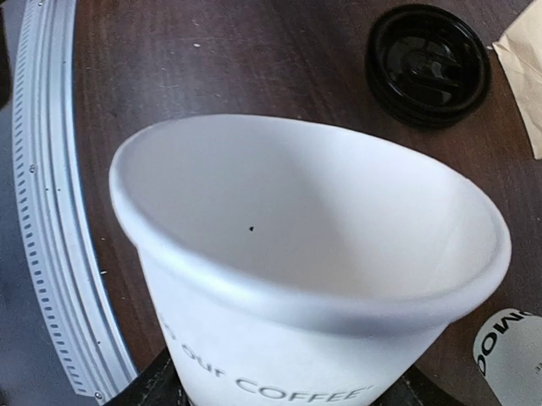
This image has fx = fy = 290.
i need the depth for point (260, 106)

21.5 cm

What's the depth of point (35, 299) in this frame?

25.4 cm

Please tell me the depth of point (463, 392) as seen from the camera.

18.6 cm

Is the gap between the camera and point (147, 78) smaller than 10 cm? Return a boolean.

False

Looking at this photo, what's the depth of point (49, 318)?

25.0 cm

